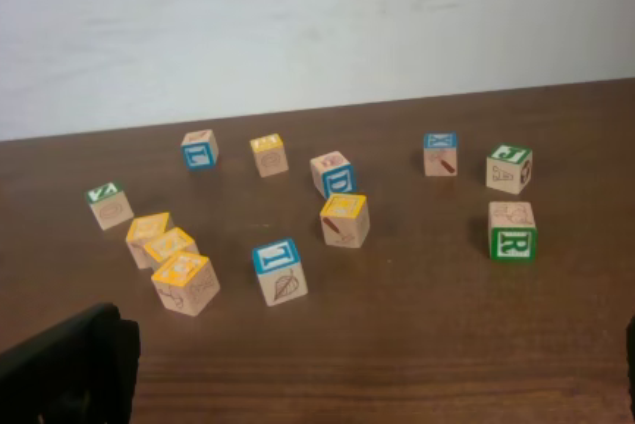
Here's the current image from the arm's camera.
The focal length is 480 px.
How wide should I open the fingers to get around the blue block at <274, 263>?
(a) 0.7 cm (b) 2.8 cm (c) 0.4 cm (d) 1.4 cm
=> (b) 2.8 cm
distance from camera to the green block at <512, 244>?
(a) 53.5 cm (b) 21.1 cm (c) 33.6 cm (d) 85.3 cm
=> (c) 33.6 cm
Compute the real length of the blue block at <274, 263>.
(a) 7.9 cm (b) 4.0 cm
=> (b) 4.0 cm
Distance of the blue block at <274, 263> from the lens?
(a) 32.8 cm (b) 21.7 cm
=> (a) 32.8 cm
